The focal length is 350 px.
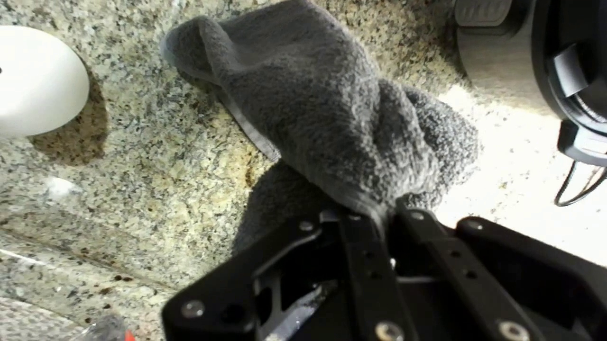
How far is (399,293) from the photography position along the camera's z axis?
0.266 ft

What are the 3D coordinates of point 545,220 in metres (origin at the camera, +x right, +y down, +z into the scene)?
(0.409, 0.085, 0.594)

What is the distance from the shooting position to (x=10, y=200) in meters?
0.485

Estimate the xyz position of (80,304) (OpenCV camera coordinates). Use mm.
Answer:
(-285, 170, 441)

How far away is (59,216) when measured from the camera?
0.502 metres

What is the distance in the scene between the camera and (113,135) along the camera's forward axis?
18.89 inches

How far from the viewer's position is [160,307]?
17.90 inches

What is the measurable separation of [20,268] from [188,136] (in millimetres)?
252

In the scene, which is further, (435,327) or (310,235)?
(310,235)

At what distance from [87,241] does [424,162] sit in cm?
50.4

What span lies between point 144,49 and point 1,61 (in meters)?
0.148

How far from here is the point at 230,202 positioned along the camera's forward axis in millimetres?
534

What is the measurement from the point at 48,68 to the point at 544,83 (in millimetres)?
486

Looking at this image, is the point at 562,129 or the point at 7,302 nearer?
the point at 562,129

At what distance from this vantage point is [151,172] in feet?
1.656

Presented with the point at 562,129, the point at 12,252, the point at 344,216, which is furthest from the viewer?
the point at 12,252

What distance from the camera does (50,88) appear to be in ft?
1.208

